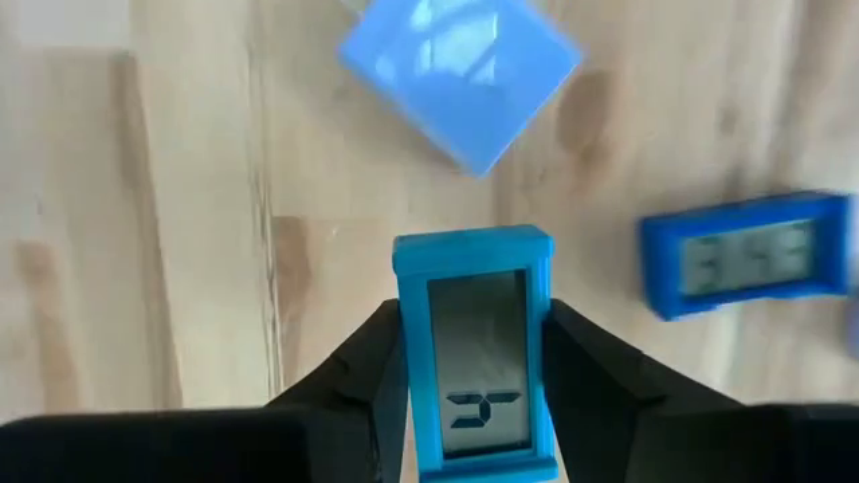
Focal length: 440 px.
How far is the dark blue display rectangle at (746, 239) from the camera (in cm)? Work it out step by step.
True size ≈ 3.4 cm
Edges: (741, 201), (755, 298)
Size in the image = sqrt((755 - 741)^2 + (298 - 201)^2) = 98 px
Distance from the camera = focal length * true size / size in the image = 440 * 3.4 / 98 = 15.3 cm
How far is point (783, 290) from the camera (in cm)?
14.8
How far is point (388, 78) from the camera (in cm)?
12.3
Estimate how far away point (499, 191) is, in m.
0.16
